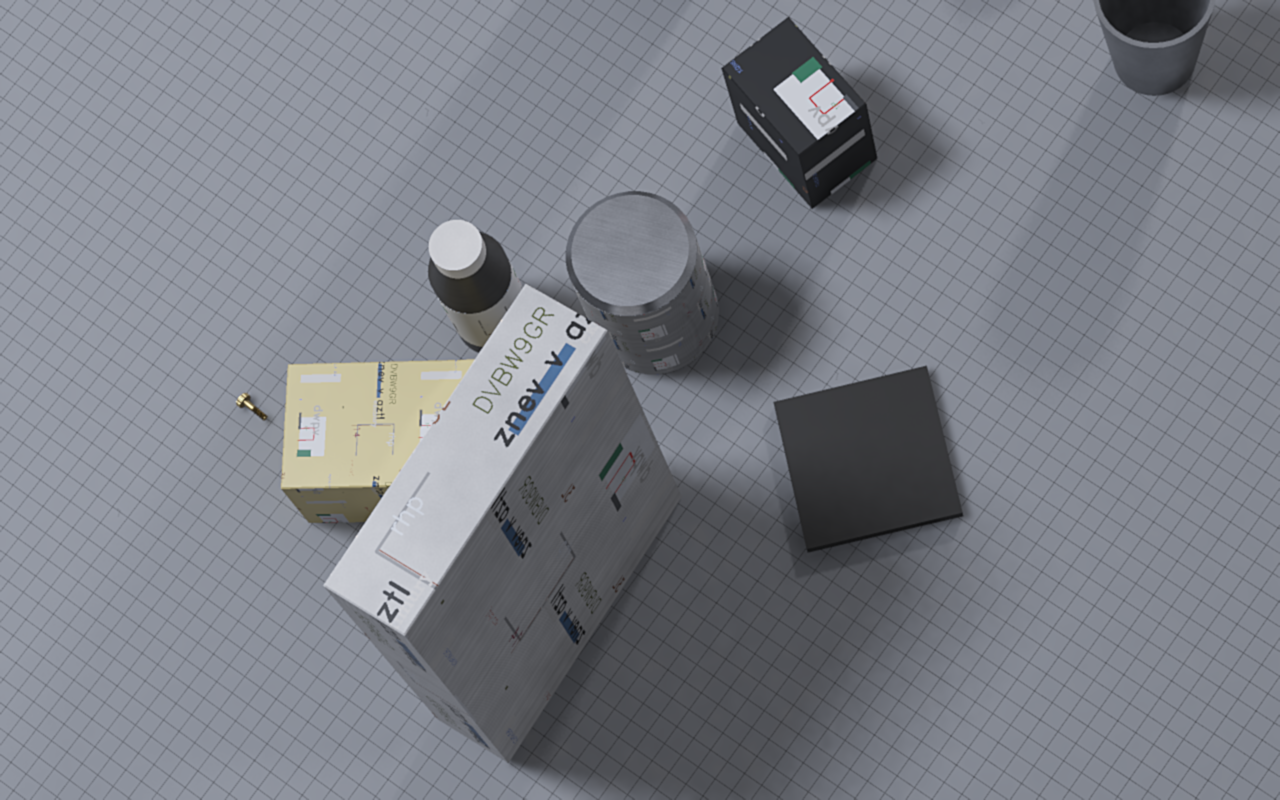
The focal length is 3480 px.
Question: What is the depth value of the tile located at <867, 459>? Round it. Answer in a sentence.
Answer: The distance between the lens and the tile located at <867, 459> is 198 cm.

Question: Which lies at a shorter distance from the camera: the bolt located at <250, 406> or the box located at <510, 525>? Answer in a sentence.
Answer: In this photo, of the bolt located at <250, 406> and the box located at <510, 525>, the one closer to the camera is the box.

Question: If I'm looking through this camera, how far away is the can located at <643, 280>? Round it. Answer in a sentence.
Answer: Relative to the camera, the can located at <643, 280> sits at a depth of 192 cm.

